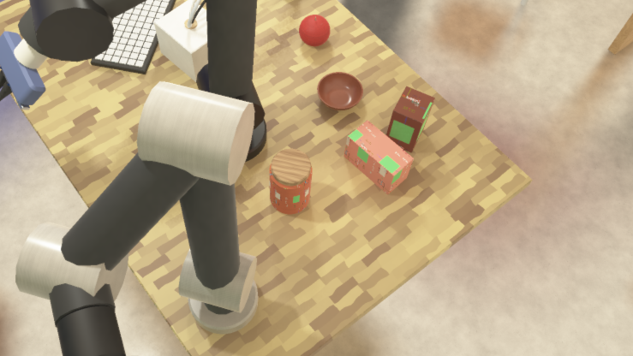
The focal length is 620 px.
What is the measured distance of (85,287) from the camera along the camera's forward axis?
0.750 meters

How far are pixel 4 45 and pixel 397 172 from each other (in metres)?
0.731

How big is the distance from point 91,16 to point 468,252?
160.4 centimetres

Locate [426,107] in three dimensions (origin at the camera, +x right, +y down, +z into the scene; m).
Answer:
(0.224, -0.144, 1.264)

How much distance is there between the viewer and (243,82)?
1127mm

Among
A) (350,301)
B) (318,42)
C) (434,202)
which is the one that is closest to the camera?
(350,301)

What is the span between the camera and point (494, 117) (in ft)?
7.973

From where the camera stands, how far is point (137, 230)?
2.413ft

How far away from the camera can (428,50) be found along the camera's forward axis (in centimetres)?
258.3

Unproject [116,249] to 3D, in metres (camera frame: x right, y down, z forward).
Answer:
(-0.244, 0.088, 0.747)

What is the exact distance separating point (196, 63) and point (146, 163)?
2.309 ft

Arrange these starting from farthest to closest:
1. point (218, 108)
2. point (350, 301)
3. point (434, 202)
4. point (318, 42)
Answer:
point (318, 42) > point (434, 202) > point (350, 301) > point (218, 108)

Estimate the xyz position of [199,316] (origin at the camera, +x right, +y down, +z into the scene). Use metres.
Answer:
(-0.211, 0.249, 1.102)

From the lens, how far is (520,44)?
2.628 meters

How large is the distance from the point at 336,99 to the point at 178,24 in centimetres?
38.8

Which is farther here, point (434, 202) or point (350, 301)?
point (434, 202)

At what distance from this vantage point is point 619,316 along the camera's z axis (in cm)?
205.5

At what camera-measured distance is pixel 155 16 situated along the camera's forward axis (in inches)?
58.23

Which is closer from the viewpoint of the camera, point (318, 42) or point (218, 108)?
point (218, 108)

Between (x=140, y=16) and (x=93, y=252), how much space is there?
0.886 metres

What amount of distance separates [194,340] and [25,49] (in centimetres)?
57.2

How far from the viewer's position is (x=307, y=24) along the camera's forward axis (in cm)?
142.7
